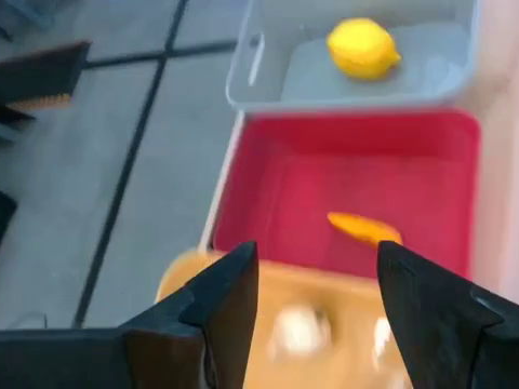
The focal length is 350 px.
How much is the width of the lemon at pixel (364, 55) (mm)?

Around 62 mm, I'd say.

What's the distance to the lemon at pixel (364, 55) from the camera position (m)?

Roughly 0.306 m.

